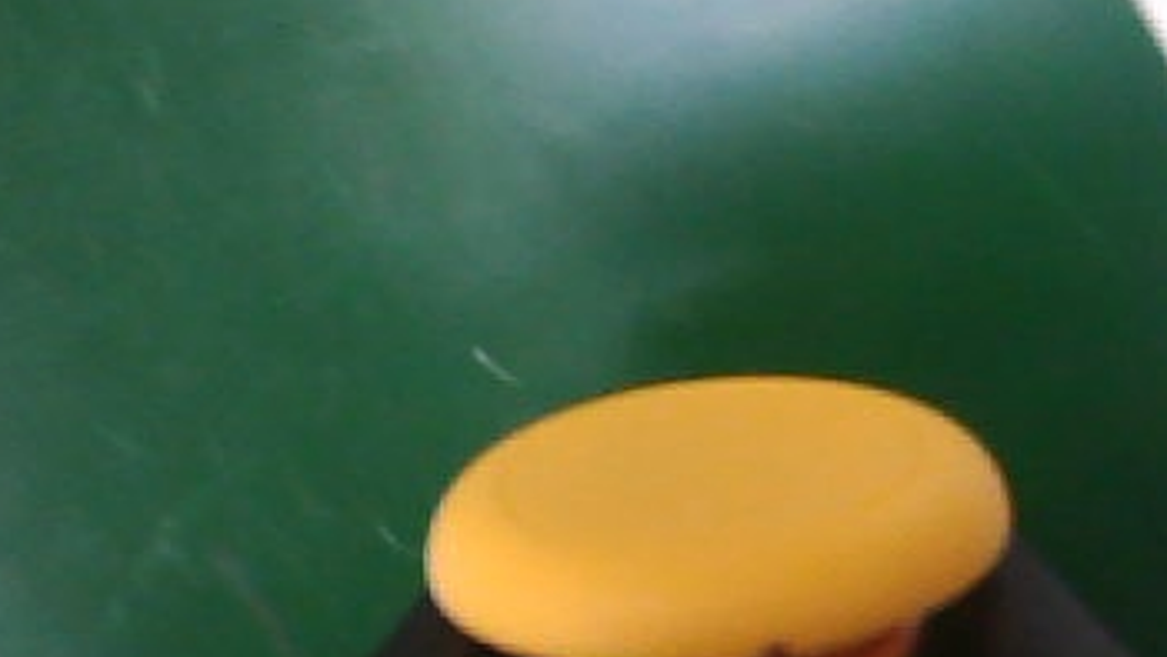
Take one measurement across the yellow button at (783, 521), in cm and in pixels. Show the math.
Actual span: about 3.6 cm
Opposite edges: (433, 540), (1009, 509)
Span in the image = sqrt((1009 - 433)^2 + (540 - 509)^2) = 577 px
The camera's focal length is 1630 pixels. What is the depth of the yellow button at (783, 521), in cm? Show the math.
Distance = focal length * actual span / span in the image = 1630 * 3.6 / 577 = 10.2 cm
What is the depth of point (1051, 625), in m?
0.098
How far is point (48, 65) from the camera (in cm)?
17.6
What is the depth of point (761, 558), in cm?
9.2
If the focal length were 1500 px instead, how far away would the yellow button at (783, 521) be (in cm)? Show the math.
Distance = focal length * actual span / span in the image = 1500 * 3.6 / 577 = 9.4 cm
